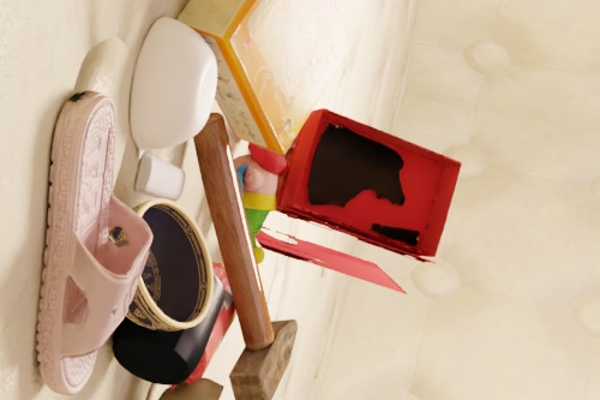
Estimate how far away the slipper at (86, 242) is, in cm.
82.7
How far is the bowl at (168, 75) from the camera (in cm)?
95.6
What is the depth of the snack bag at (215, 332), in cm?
116.7
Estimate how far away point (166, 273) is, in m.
0.911
